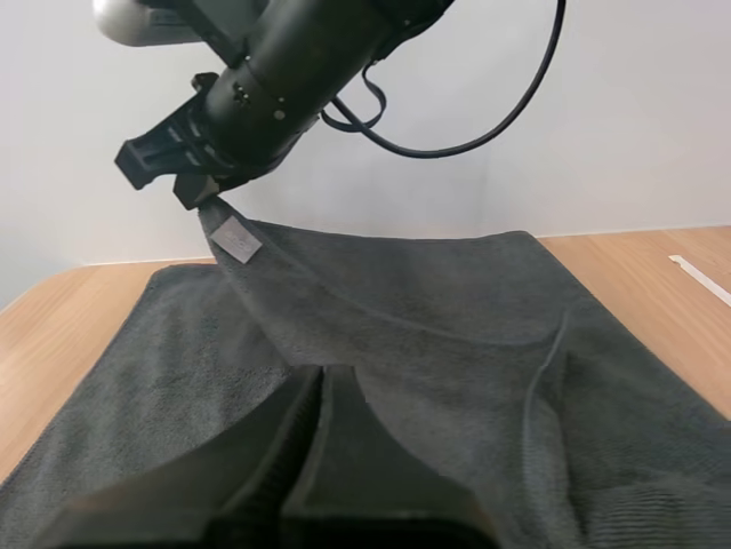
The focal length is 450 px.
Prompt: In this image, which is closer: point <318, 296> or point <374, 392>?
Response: Point <374, 392>

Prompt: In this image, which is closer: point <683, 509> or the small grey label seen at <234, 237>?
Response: Point <683, 509>

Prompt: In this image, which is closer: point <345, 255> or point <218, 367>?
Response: Point <218, 367>

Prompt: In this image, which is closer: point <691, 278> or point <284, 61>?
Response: Point <284, 61>

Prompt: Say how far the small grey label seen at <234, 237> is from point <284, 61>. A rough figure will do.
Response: 0.15m

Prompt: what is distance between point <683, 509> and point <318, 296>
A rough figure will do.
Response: 0.27m

